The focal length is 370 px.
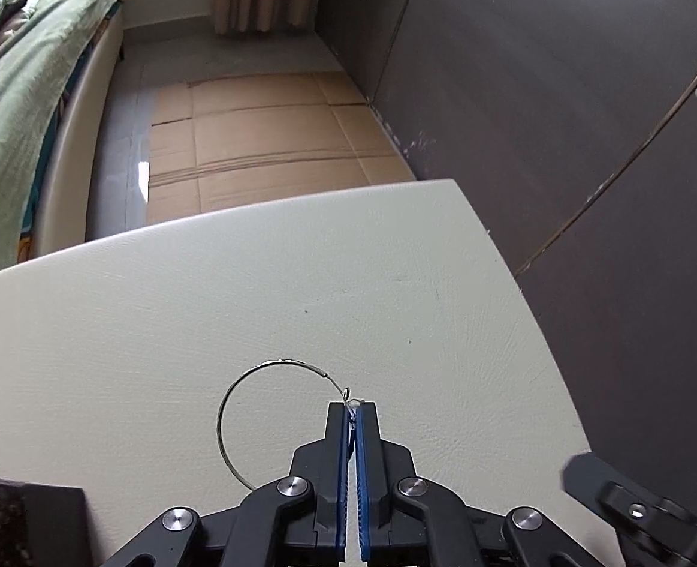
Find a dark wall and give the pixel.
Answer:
(585, 110)

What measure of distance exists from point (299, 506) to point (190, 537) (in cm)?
2.6

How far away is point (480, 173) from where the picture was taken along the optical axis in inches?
29.22

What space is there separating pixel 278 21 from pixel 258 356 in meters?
1.598

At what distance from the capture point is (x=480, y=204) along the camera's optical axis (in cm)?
76.3

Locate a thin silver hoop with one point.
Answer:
(250, 380)

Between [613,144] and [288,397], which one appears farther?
[613,144]

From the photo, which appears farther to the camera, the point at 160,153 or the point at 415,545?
the point at 160,153

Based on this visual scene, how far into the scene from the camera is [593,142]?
46.9 cm

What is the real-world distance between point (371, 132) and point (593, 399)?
35.68 inches

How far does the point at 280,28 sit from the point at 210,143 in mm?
842

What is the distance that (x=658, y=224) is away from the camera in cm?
39.0

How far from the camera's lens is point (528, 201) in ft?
2.080

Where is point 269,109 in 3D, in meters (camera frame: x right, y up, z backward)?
(-0.235, 0.531, -1.016)

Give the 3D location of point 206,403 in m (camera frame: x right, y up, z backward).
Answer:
(-0.077, -0.063, -0.181)

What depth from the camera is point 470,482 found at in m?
0.185

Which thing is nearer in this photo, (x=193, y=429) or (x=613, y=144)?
(x=193, y=429)

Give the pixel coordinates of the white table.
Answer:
(165,320)

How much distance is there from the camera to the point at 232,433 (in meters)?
0.176

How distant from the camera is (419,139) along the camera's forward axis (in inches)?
36.41
